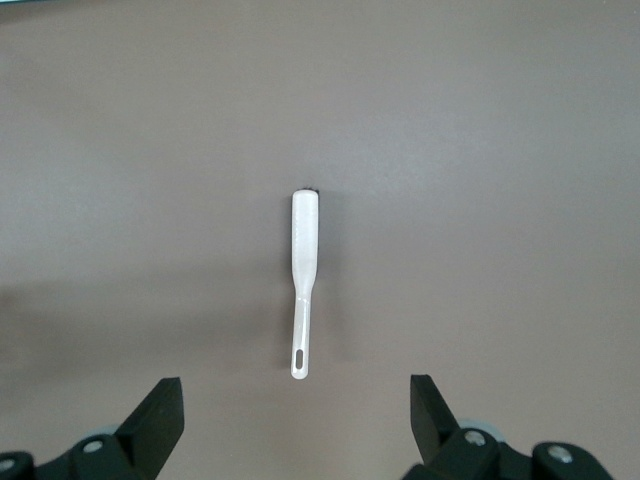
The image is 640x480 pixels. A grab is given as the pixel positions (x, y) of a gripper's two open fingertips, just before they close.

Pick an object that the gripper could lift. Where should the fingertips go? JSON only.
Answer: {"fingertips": [[287, 276], [322, 277]]}

